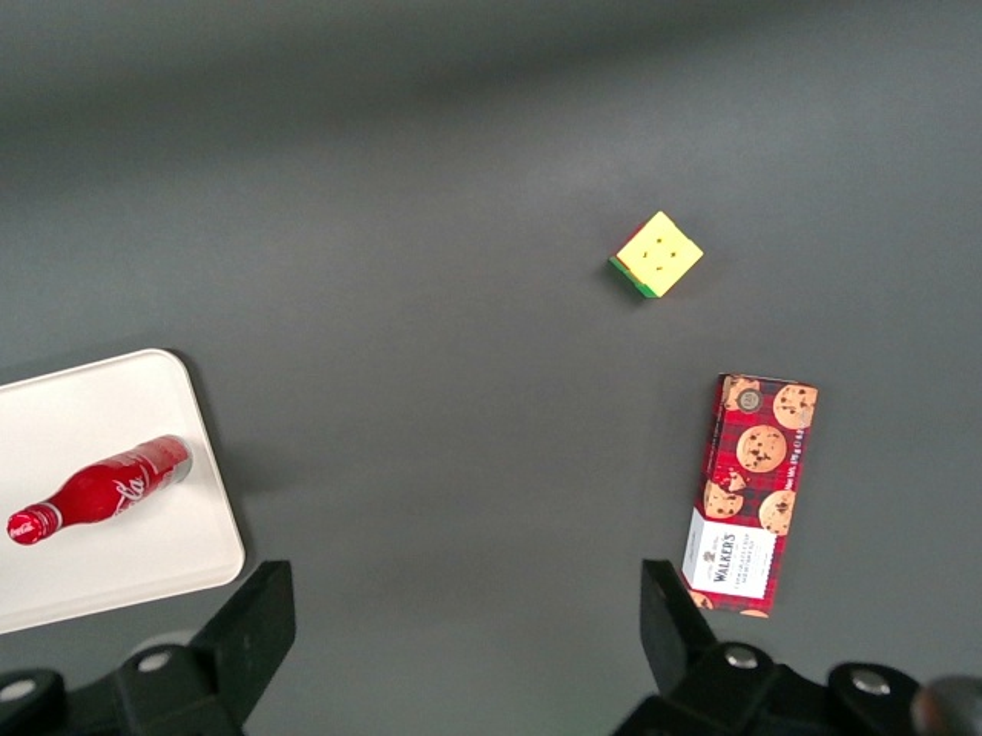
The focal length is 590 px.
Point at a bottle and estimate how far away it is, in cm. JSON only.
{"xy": [100, 492], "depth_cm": 50.9}
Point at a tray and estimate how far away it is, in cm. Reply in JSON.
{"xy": [138, 560], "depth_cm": 65.3}
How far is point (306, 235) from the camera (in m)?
0.602
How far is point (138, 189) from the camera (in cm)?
60.1
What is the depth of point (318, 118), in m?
0.587
